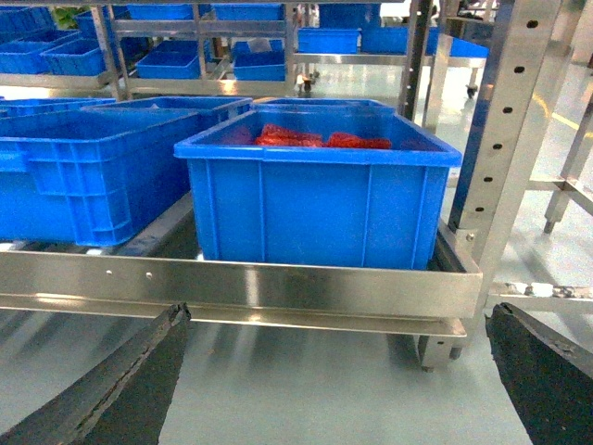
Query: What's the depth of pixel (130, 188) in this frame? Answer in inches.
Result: Approx. 22.7 inches.
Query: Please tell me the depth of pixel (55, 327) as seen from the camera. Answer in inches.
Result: Approx. 34.8 inches.
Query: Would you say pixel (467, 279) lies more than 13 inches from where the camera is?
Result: Yes.
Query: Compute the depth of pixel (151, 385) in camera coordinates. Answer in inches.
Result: Approx. 3.0 inches.
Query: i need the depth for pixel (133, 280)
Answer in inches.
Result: Approx. 20.1 inches.
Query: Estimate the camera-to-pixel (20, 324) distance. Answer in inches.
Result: Approx. 35.2 inches.
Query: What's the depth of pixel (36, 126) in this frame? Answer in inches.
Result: Approx. 30.9 inches.
